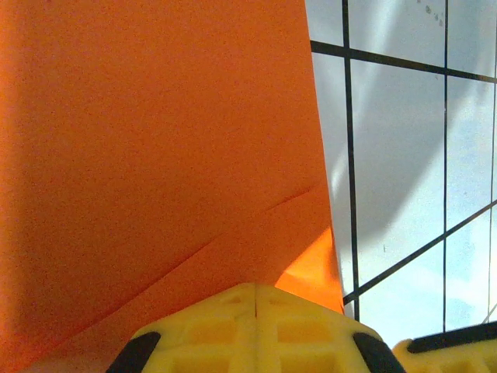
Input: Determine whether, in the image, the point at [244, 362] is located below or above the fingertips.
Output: below
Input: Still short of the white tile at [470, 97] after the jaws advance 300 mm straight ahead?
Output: no
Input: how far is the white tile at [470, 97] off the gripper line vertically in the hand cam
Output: 36 mm up
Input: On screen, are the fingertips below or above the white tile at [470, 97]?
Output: below
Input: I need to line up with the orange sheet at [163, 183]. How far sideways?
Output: 22 mm to the left
